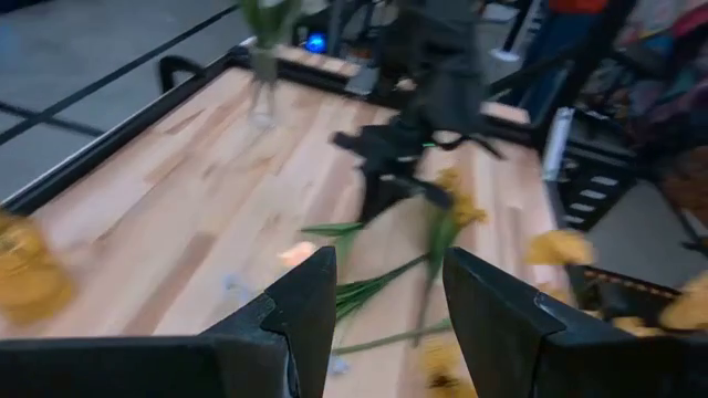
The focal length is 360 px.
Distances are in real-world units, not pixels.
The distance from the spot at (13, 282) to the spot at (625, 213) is 2.779 meters.
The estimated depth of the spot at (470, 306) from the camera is 0.085 meters.
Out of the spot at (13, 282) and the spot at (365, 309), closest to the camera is the spot at (13, 282).
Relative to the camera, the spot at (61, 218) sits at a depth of 0.452 meters.
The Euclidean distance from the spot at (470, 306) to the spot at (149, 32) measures 3.496 meters.
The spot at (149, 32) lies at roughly 2.823 meters from the camera.
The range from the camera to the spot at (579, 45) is 0.655 meters.
